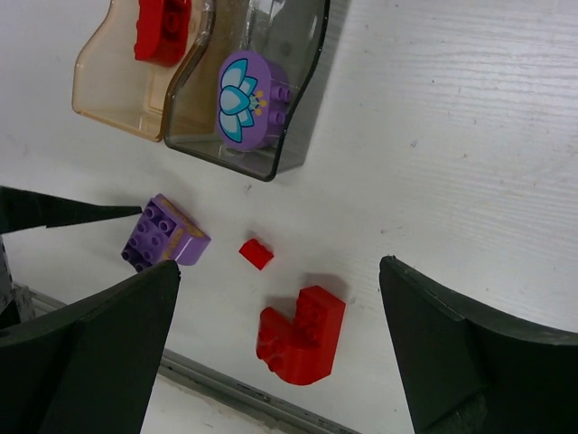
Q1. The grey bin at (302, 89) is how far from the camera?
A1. Roughly 8 inches from the viewpoint.

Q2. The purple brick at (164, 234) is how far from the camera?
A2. Roughly 11 inches from the viewpoint.

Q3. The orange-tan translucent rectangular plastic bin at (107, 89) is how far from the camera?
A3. Roughly 10 inches from the viewpoint.

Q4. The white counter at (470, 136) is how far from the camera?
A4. Roughly 9 inches from the viewpoint.

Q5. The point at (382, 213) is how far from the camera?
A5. Roughly 10 inches from the viewpoint.

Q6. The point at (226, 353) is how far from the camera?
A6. Roughly 13 inches from the viewpoint.

